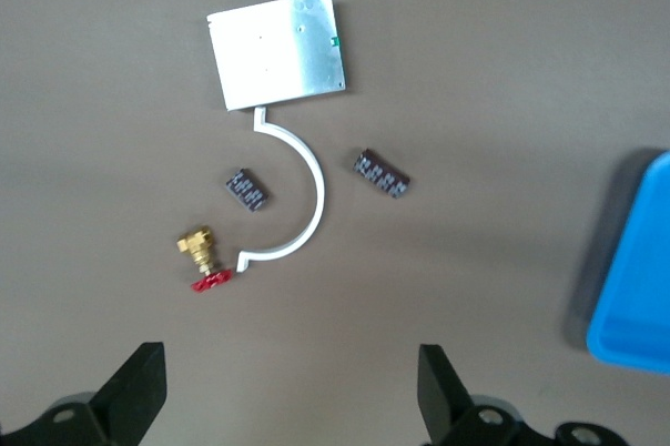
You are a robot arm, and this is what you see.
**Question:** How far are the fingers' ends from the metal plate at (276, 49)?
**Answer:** 36.2 cm.

